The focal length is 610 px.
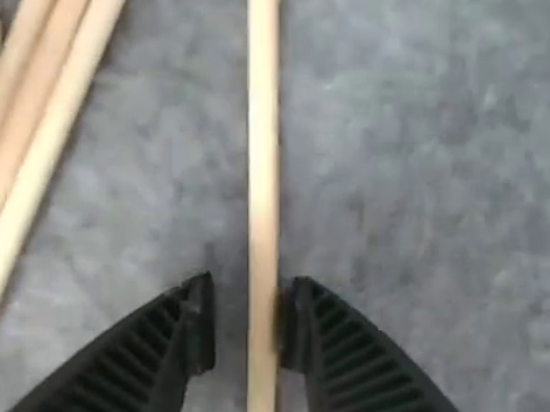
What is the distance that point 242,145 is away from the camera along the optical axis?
0.403 feet

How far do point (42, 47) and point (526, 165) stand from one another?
9.9 centimetres

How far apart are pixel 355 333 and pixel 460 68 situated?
0.194 ft

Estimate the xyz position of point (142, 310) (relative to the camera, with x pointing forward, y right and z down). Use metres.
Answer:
(0.110, -0.024, 0.019)

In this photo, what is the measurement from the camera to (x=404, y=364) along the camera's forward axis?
9.9 centimetres

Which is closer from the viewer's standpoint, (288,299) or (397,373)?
(397,373)

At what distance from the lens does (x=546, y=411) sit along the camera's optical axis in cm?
13.0

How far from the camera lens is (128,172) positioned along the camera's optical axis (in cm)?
12.1

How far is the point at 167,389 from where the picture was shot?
10.2 cm

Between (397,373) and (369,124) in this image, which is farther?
(369,124)

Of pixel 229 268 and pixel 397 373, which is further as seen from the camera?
pixel 229 268

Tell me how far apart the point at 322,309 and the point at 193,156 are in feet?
0.128

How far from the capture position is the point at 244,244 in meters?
0.123

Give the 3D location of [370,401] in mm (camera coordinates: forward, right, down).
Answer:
(94, 14, 30)

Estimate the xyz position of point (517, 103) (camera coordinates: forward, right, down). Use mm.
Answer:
(128, 50, -21)

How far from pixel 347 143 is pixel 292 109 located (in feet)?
0.043

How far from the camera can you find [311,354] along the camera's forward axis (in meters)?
0.105

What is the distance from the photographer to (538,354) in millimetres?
130

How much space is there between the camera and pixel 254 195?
0.395 feet

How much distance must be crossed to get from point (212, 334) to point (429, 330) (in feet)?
0.146
